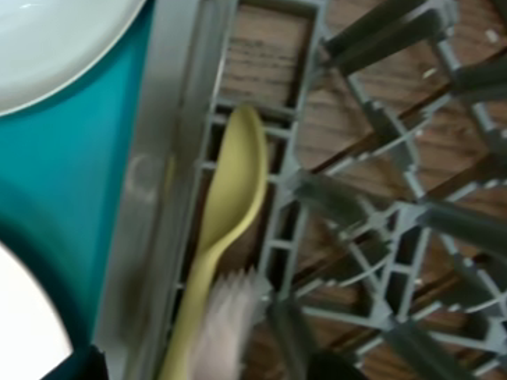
Measured at the fingertips, my distance to the teal tray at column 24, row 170 is 14.1 centimetres.
In the end effector's own frame, reaching the yellow spoon takes a move of 1.1 centimetres right, 0.3 centimetres up and 8.4 centimetres forward.
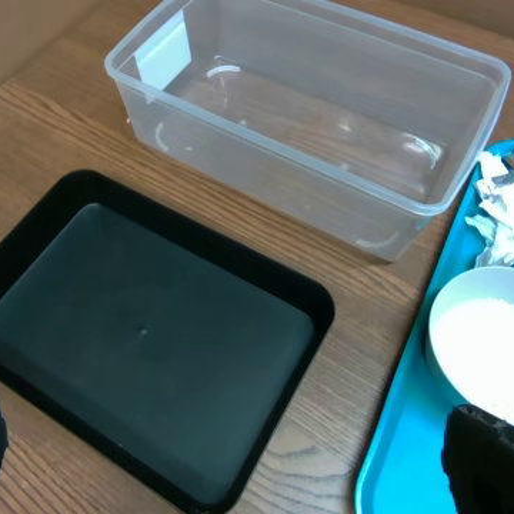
Measured at the fingertips, my distance to the black tray at column 146, row 327 is 30.4 centimetres.
In the end effector's own frame, reaching the smooth teal tray at column 403, row 486 takes a move of 12.6 centimetres right, 21.5 centimetres down and 15.1 centimetres forward.
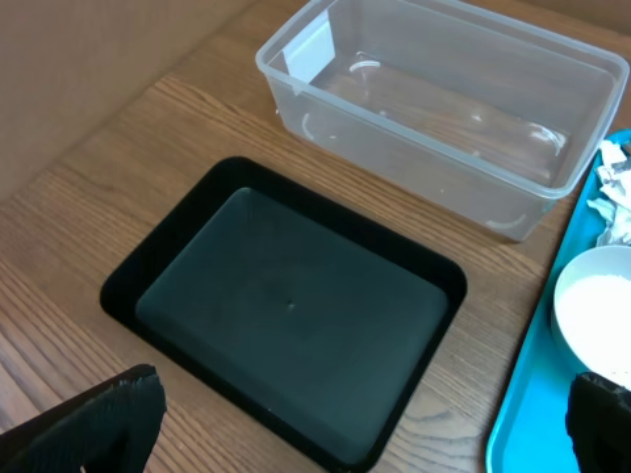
Measured at the fingertips, my distance to the black tray at column 296, row 302 is 30.3 centimetres.
In the end effector's own frame, reaching the smooth teal tray at column 530, row 447 takes a move of 12.6 centimetres right, 21.6 centimetres down and 15.1 centimetres forward.
